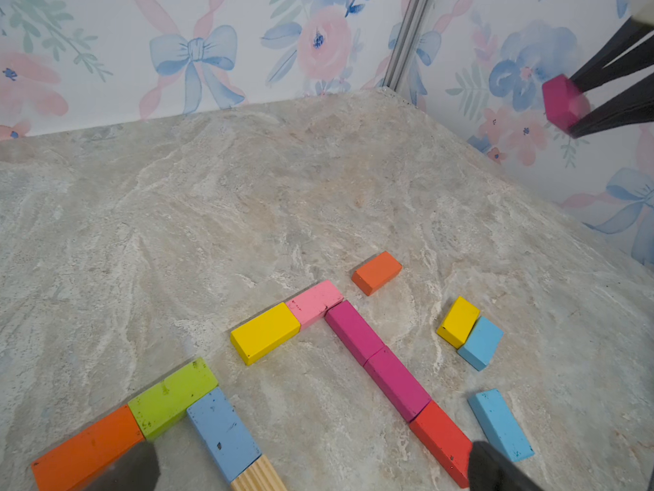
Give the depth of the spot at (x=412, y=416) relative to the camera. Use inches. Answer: 11.1
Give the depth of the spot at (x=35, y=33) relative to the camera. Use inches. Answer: 15.1
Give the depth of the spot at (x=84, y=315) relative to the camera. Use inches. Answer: 11.1
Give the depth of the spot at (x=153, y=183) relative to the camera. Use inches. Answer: 16.1
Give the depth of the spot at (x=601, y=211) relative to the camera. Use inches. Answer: 24.7
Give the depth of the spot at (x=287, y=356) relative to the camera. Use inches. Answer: 11.9
